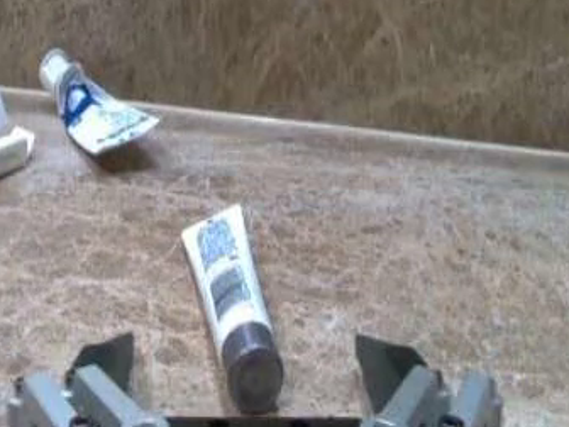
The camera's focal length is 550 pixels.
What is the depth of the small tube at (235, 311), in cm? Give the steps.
Actual span ~ 2.6 cm
Opposite edges: (205, 319), (264, 304)
Apparent span = sqrt((264 - 205)**2 + (319 - 304)**2) = 61 px
Distance = focal length * actual span / apparent span = 550 * 2.6 / 61 = 23.4 cm
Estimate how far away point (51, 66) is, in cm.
46.6
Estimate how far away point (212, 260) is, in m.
0.251
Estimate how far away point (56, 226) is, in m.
0.307
